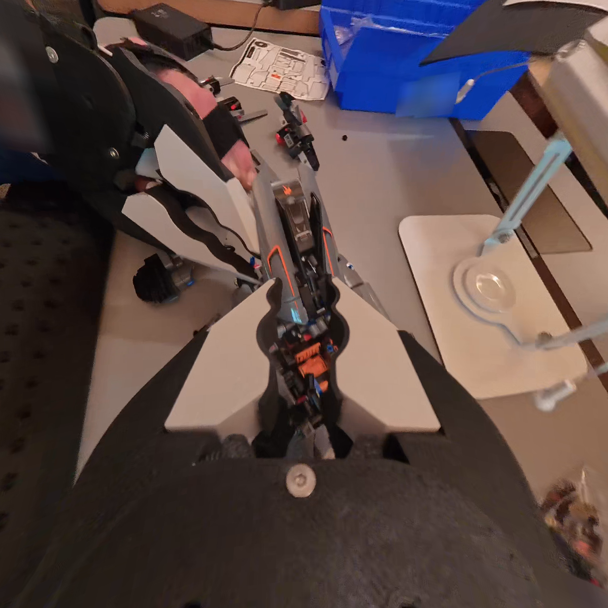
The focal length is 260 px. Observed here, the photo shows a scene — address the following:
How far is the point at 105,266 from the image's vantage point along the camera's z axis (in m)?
0.25

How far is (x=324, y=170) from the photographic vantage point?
356mm

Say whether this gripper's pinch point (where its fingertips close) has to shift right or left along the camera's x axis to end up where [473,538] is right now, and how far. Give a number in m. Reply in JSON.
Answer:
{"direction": "right", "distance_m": 0.028}

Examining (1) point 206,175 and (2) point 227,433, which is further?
(1) point 206,175

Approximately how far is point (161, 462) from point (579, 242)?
1.756 ft

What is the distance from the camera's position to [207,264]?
183 millimetres

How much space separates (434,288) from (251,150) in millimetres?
287

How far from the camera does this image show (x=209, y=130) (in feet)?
0.54

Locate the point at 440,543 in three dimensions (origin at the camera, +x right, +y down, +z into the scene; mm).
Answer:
(23, 39, 42)

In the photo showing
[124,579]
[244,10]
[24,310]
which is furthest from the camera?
[244,10]

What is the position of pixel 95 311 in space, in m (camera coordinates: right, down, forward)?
(-0.190, 0.007, 0.233)

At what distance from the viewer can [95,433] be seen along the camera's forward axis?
0.20m

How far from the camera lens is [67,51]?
0.394 ft

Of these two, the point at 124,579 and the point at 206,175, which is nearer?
the point at 124,579

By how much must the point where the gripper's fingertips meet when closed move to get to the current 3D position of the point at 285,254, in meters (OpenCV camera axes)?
(-0.014, -0.020, 0.026)

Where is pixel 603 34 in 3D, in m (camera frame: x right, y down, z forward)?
(0.191, -0.172, 0.162)

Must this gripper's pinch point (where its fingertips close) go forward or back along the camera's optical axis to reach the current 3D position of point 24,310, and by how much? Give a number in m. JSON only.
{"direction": "forward", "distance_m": 0.059}

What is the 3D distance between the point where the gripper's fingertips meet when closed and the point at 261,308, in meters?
0.05

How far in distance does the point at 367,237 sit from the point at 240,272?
0.19m

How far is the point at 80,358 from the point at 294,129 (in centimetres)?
34.9

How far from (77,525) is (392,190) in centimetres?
40.4

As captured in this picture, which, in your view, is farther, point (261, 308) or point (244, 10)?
point (244, 10)

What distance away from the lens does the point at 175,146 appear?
0.468 feet

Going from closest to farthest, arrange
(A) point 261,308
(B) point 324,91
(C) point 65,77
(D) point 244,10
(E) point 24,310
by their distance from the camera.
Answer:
(A) point 261,308
(C) point 65,77
(E) point 24,310
(B) point 324,91
(D) point 244,10

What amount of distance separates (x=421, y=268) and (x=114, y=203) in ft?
0.98

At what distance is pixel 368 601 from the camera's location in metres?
0.04

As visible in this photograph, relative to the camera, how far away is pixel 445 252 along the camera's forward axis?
1.047 feet
